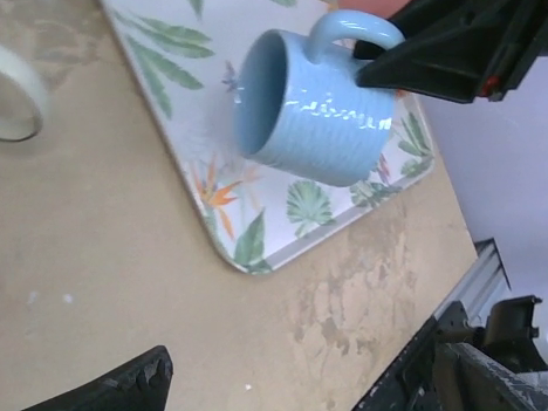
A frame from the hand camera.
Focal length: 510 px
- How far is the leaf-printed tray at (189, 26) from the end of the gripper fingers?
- The gap from the gripper tips to the leaf-printed tray at (189, 26) is around 40.7 centimetres.
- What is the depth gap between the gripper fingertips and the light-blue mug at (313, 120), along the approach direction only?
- The approach-axis offset between the TCP and the light-blue mug at (313, 120) is 20.8 centimetres.
